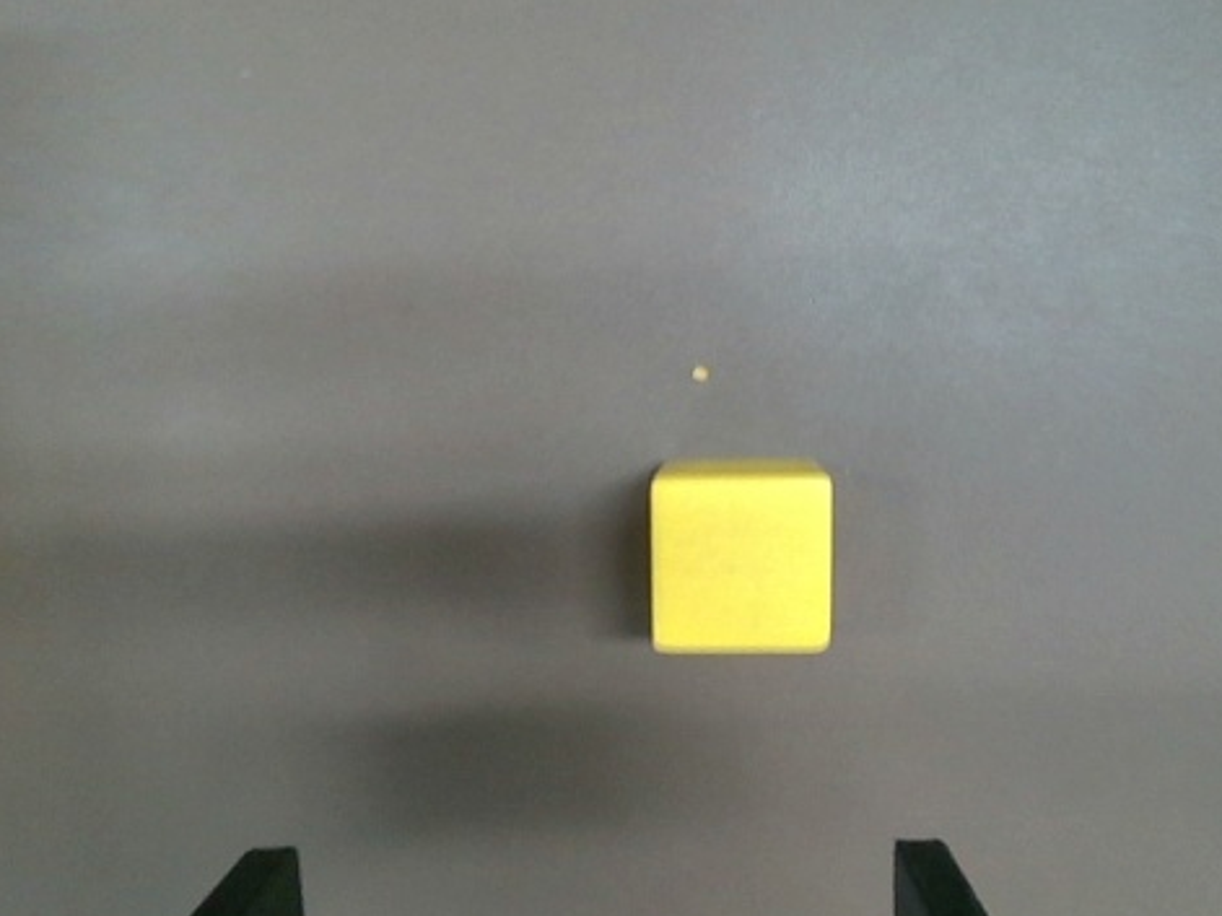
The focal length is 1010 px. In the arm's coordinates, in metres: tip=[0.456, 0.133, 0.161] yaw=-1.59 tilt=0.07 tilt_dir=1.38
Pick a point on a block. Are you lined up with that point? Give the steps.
Block: at (743, 525)
Going straight down, the gripper lands at: (661, 638)
Offset right in the image ~ 0.025 m
Offset up in the image ~ 0.043 m
Image right, in the arm's axes = (cos(yaw), sin(yaw)) = (cos(-1.59), sin(-1.59)) = (-0.019, -1.000)
Image up, in the arm's axes = (-sin(yaw), cos(yaw)) = (1.000, -0.019)
Move = offset right * image right + offset up * image up = 0.025 * (-0.019, -1.000) + 0.043 * (1.000, -0.019) = (0.043, -0.026) m
Goal = tip + move = (0.456, 0.133) + (0.043, -0.026) = (0.499, 0.107) m
Length of the move = sqrt(0.043**2 + (-0.026)**2) = 0.050 m
Lined up (within 0.02 m)? 0.050 >= 0.02, so no
